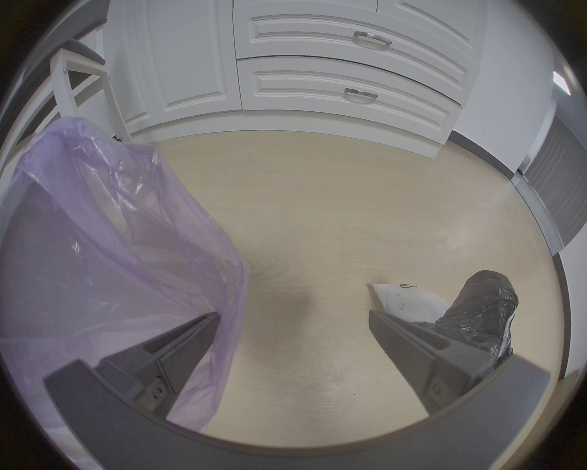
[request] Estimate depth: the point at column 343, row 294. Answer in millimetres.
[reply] Roughly 220 millimetres
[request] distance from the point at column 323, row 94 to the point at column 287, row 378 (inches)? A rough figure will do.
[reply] Roughly 27 inches
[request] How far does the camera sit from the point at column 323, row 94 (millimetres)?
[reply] Roughly 404 millimetres
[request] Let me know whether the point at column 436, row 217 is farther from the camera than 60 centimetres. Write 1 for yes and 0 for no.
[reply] 0
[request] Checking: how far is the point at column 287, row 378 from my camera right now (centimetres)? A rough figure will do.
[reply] Roughly 16 centimetres
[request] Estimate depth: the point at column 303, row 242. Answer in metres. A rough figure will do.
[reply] Roughly 0.27 metres
